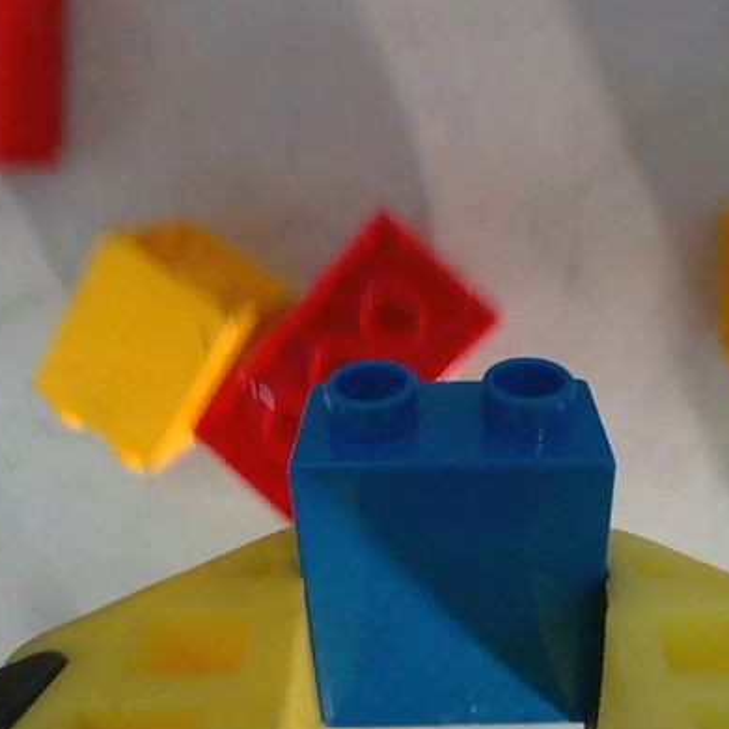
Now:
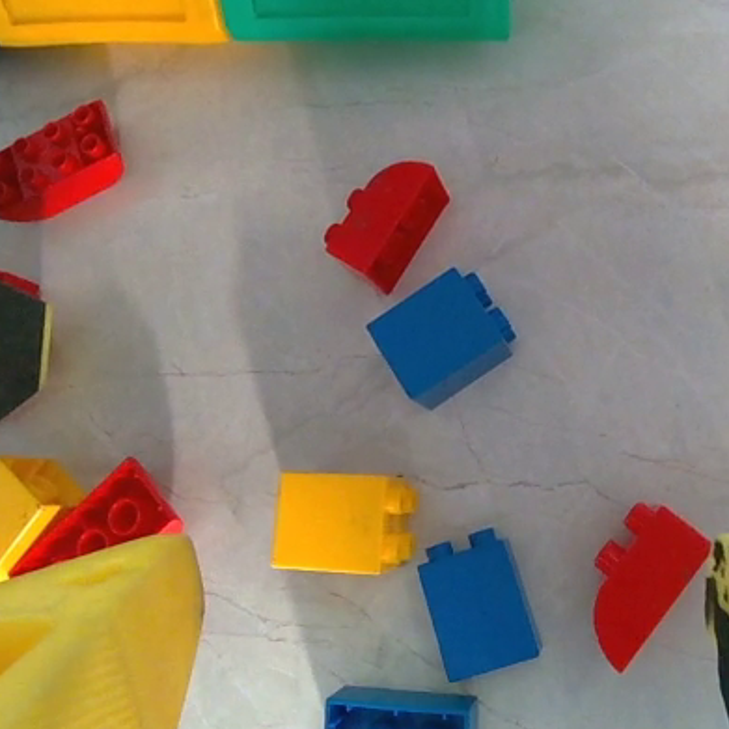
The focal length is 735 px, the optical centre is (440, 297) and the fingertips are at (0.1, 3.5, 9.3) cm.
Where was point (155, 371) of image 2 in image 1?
[352, 34]
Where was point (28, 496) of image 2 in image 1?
[199, 306]
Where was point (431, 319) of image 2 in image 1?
out of view
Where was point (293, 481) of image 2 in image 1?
out of view
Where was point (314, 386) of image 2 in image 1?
[711, 29]
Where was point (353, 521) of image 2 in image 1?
out of view
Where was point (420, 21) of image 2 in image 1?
out of view
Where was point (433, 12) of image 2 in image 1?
out of view
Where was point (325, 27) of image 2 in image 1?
out of view
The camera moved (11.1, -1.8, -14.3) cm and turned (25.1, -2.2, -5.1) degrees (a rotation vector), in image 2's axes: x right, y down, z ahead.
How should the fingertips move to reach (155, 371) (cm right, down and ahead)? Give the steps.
Same point in image 1: (352, 34)
Lens distortion: small
Corrected for the turn = (352, 34) rotated by (-25.1, 2.2, 5.1) degrees = (393, 361)
Shift in x = 393 - 155 = 238 px
Pixels from centre = 393 - 440 = -47 px
Depth = (focal length × move right - pixels from centre × move ahead) / shift = (735 × 11.1 - (-47) × (-14.3)) / 238 = (8158.5 - 672.1) / 238 = 7486.4 / 238 = 31.5 cm
Right of the camera = (x - centre x) × depth / focal length = (155 - 440) × 31.5 / 735 = -12.2 cm
Down from the camera = (y - centre y) × depth / focal length = (371 - 297) × 31.5 / 735 = 3.2 cm
Offset = (right, down, depth) - fingertips = (-12.2, 3.2, 31.5) - (0.1, 3.5, 9.3) = (-12.3, -0.3, 22.2) cm
Between the fingers? no
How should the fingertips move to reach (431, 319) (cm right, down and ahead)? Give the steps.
Same point in image 1: out of view, so can't triangulate
Depth by eye ≈ 25.6 cm
Right of the camera = (x - centre x) × depth / focal length = (431 - 440) × 25.6 / 735 = -0.3 cm
Down from the camera = (y - centre y) × depth / focal length = (319 - 297) × 25.6 / 735 = 0.8 cm
Offset = (right, down, depth) - fingertips = (-0.3, 0.8, 25.6) - (0.1, 3.5, 9.3) = (-0.4, -2.7, 16.3) cm
Between the fingers? no
